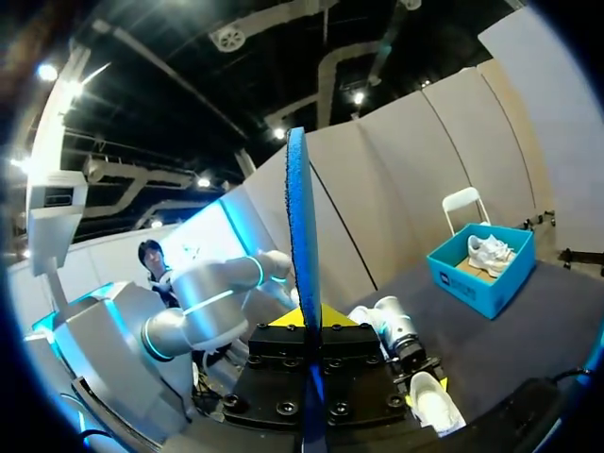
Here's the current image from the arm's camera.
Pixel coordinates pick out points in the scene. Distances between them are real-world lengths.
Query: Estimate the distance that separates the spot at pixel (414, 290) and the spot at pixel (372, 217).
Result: Around 1.07 m
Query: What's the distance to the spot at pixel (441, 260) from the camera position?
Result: Around 0.72 m
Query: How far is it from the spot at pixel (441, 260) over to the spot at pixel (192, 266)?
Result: Around 0.87 m
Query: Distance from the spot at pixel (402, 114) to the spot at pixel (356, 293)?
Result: Around 1.86 m
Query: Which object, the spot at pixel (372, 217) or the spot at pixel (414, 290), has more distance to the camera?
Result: The spot at pixel (372, 217)
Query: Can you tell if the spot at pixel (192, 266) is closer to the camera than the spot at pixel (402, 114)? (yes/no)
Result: Yes
